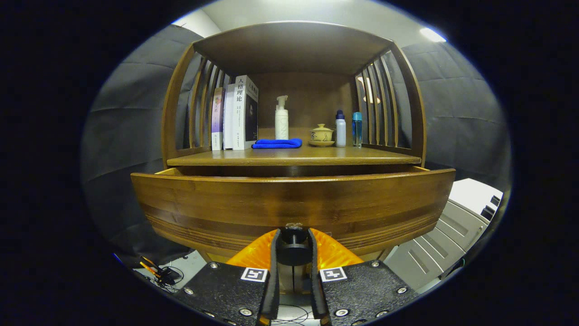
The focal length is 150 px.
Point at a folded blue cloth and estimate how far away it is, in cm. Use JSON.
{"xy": [277, 144], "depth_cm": 41.9}
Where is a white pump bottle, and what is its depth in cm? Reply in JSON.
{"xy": [281, 118], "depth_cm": 44.8}
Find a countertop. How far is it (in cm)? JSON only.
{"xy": [294, 157], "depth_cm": 22.7}
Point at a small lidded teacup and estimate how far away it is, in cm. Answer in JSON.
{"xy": [321, 135], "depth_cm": 44.7}
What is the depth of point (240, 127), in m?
0.39
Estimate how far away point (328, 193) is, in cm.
13.6
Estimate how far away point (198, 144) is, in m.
0.36
